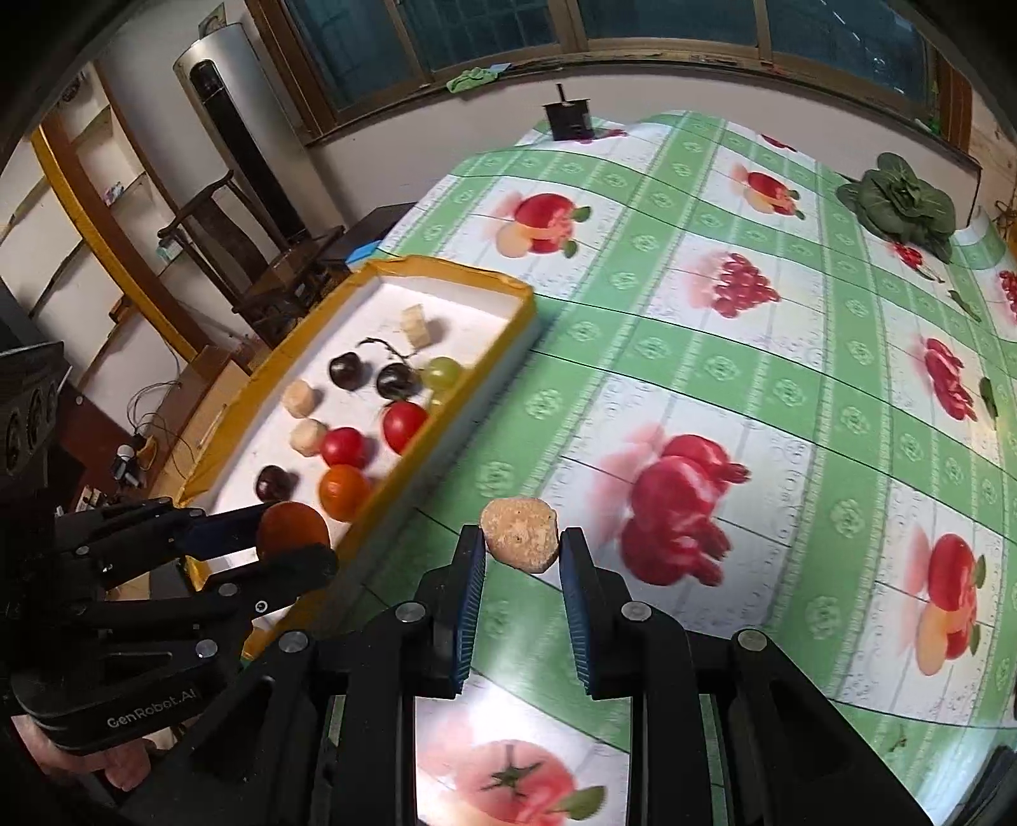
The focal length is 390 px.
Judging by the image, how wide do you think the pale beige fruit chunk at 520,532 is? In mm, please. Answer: 23
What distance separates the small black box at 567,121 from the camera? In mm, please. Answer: 382
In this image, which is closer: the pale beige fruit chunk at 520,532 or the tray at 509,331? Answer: pale beige fruit chunk
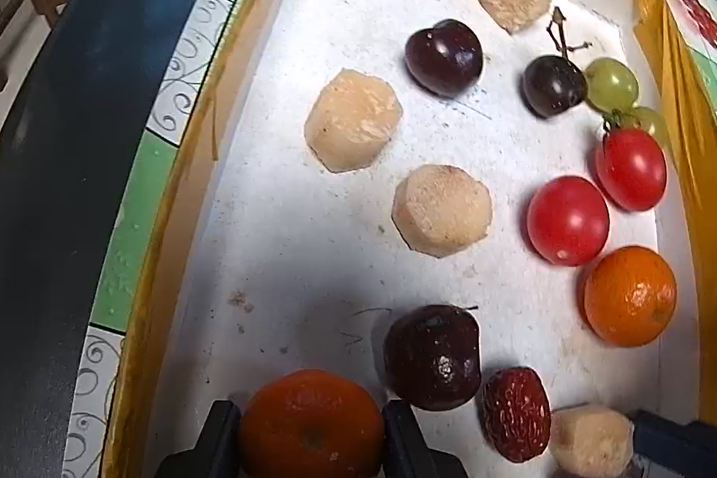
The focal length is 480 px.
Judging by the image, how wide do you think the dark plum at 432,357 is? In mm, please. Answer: 26
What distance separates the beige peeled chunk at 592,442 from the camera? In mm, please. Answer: 124
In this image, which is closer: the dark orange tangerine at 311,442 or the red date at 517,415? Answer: dark orange tangerine
